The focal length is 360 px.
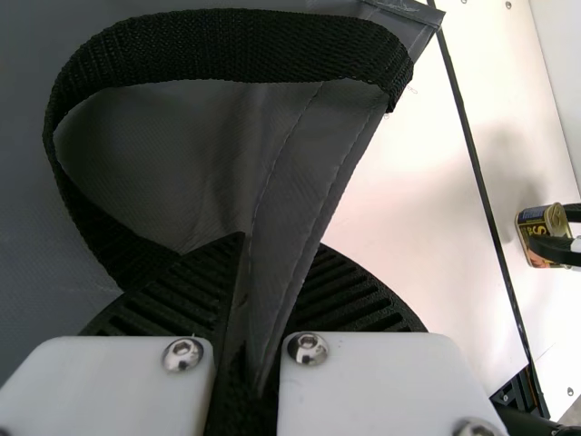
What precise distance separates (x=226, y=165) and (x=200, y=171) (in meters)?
0.019

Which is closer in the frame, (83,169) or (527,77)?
(83,169)

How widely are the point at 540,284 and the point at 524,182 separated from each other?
0.171 meters

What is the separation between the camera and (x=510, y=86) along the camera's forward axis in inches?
23.82

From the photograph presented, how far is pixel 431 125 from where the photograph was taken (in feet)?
1.592

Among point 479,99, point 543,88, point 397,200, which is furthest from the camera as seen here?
point 543,88

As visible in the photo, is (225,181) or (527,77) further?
(527,77)

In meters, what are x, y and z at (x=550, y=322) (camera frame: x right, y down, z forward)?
(0.429, 0.182, 0.578)

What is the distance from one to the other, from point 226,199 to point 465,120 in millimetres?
434

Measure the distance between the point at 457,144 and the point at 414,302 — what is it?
23.9 centimetres

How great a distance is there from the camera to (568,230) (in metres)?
0.527

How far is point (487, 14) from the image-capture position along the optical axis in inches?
23.44

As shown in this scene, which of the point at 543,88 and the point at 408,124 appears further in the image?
the point at 543,88

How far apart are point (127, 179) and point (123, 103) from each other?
0.147 feet

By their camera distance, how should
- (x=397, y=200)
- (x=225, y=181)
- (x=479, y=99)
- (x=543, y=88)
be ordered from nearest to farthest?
(x=225, y=181) → (x=397, y=200) → (x=479, y=99) → (x=543, y=88)

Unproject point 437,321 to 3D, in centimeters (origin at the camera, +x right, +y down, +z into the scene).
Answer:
(18.4, 13.7, 44.3)

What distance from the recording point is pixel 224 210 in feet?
0.801

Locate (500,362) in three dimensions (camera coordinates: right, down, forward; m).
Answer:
(0.300, 0.215, 0.500)

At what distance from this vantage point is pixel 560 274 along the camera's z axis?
61.1cm

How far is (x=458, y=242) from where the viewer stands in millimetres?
482

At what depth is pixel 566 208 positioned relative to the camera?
547 mm

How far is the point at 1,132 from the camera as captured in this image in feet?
0.592

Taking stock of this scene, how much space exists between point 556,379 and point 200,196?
2.145 feet
